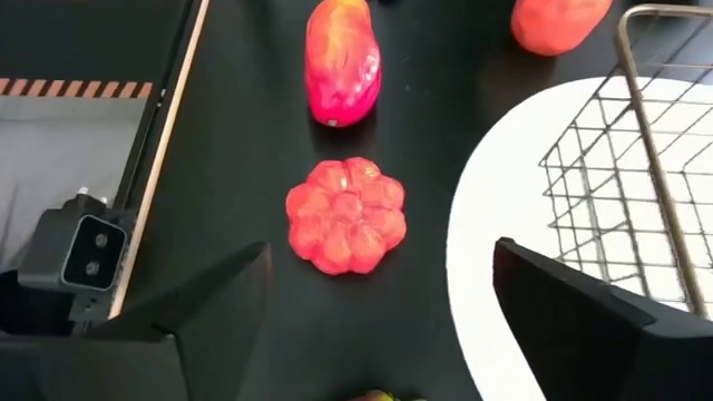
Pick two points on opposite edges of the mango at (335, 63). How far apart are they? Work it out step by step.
Physical span ~ 5.4 cm
Edge pixels: (305, 63), (380, 63)
Span in pixels = 380 - 305 = 75 px
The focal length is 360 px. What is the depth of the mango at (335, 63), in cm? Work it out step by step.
Distance = focal length * physical span / span in pixels = 360 * 5.4 / 75 = 25.9 cm
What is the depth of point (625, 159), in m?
0.29
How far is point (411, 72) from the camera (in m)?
0.32
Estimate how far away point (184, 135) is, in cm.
28.5
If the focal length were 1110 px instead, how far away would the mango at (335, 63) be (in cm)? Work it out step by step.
Distance = focal length * physical span / span in pixels = 1110 * 5.4 / 75 = 79.9 cm
